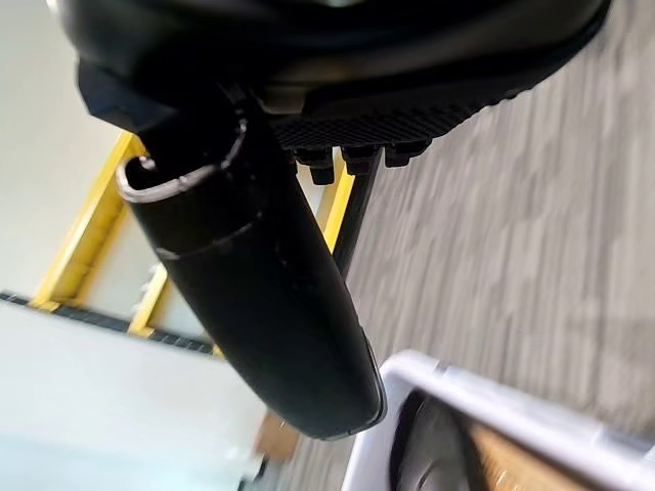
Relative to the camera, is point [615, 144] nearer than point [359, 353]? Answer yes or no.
no
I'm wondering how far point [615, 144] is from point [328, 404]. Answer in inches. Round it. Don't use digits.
thirty-nine inches
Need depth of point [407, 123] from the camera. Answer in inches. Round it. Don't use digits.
three inches
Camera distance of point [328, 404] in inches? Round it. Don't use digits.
three inches
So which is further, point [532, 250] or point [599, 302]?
point [532, 250]
